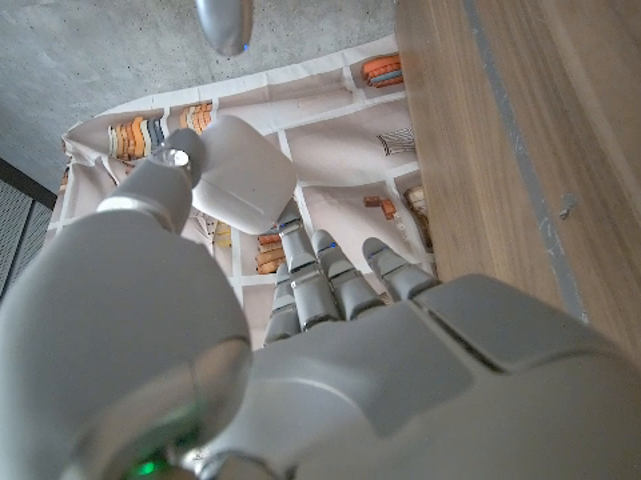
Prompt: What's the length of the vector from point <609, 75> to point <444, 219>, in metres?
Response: 0.295 m

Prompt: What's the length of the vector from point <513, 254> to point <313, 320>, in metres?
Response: 0.331 m

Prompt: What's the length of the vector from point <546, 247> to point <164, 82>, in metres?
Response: 0.998 m

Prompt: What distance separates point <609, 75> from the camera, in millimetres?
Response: 258 mm

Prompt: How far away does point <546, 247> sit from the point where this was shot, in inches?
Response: 12.6 in

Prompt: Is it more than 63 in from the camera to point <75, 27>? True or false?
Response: False

